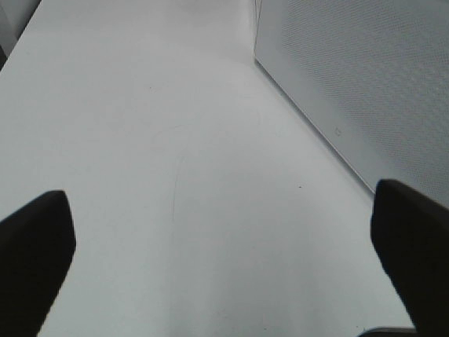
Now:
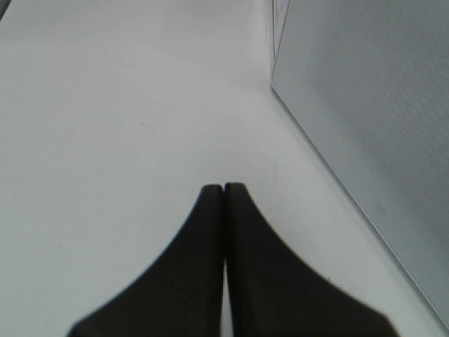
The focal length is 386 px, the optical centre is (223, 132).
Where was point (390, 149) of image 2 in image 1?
[339, 81]
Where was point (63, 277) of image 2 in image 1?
[92, 191]
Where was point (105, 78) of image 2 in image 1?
[120, 57]
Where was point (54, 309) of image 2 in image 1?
[86, 212]
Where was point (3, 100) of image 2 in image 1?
[38, 73]
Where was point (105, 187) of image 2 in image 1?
[123, 131]
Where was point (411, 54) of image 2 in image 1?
[344, 2]
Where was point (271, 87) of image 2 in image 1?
[255, 59]
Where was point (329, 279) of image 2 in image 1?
[300, 190]
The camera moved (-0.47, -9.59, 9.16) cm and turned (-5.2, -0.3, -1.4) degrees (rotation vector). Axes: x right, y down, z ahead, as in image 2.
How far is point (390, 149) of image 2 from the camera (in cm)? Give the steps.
In image 1: (339, 81)
Lens distortion: small
Corrected for the turn = (339, 81) rotated by (5.2, 0.3, 1.4) degrees = (345, 48)
Disparity in y = 48 - 149 = -101 px
Pixels from centre = 48 - 132 = -84 px
Depth = (focal length * move down - pixels from centre * move ahead) / disparity = (386 * (-9.59) - (-84) * 9.16) / (-101) = (-3701.74 - (-769.44)) / (-101) = -2932.3 / (-101) = 29.0 cm
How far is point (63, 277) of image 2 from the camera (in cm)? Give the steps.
In image 1: (92, 191)
Lens distortion: small
Corrected for the turn = (92, 191) rotated by (5.2, 0.3, 1.4) degrees = (94, 152)
Disparity in y = 152 - 277 = -125 px
Pixels from centre = 152 - 132 = 20 px
Depth = (focal length * move down - pixels from centre * move ahead) / disparity = (386 * (-9.59) - 20 * 9.16) / (-125) = (-3701.74 - 183.2) / (-125) = -3884.94 / (-125) = 31.1 cm
